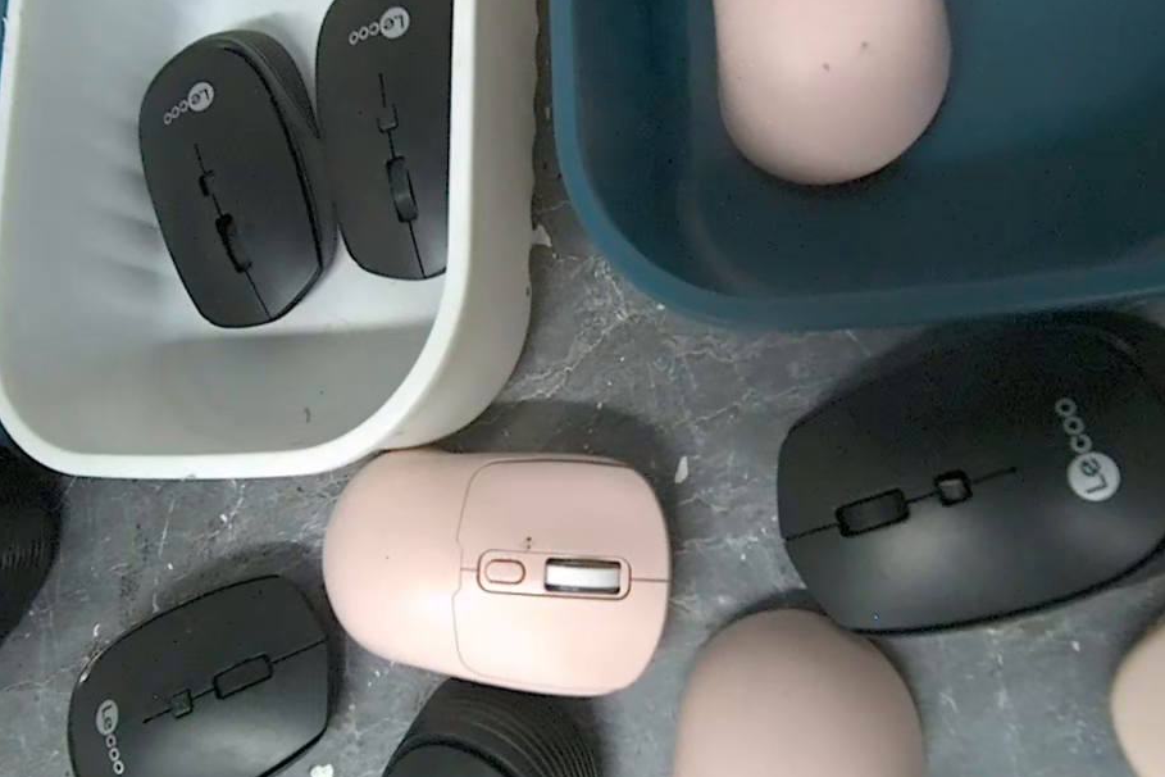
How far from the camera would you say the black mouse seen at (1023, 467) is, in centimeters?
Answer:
Approximately 18.5 centimeters.
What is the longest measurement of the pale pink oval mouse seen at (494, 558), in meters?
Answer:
Roughly 0.098 meters.
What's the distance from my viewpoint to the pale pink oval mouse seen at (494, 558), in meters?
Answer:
Looks like 0.220 meters.
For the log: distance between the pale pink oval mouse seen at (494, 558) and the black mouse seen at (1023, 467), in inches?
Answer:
Roughly 4.9 inches.
